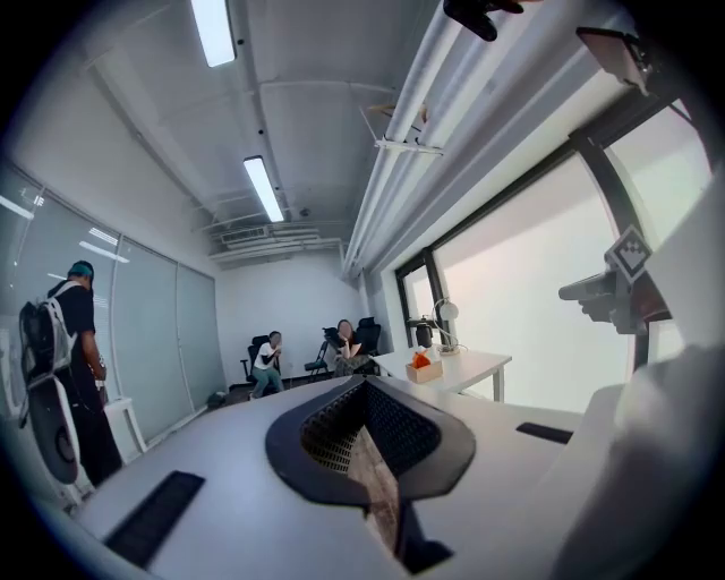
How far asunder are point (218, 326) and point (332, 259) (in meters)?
2.894

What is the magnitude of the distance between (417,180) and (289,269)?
3.175 m

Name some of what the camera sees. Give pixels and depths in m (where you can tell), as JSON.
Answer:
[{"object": "big window", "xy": [531, 283]}, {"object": "lamp", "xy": [444, 313], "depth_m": 1.131}, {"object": "ceiling lights", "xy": [264, 187], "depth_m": 1.696}]

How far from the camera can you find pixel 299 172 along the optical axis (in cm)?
212.9

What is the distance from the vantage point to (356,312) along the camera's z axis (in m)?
3.693

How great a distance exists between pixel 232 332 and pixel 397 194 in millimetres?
3814

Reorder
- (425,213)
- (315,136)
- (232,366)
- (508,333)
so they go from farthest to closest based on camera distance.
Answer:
(232,366) → (315,136) → (425,213) → (508,333)

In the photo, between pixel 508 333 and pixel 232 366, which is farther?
pixel 232 366

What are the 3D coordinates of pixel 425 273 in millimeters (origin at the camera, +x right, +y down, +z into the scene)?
(818, -248, 2120)

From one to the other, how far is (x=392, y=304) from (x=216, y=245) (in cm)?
394.6

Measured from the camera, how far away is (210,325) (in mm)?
2634

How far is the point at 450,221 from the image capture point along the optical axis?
4.295 ft

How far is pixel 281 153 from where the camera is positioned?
168.3 cm

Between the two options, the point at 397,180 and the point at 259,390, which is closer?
the point at 397,180

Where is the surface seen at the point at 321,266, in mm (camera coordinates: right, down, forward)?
(-895, -575, 3687)

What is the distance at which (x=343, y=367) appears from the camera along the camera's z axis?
216.9 cm

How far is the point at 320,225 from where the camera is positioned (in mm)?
3432

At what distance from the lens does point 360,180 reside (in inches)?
97.69
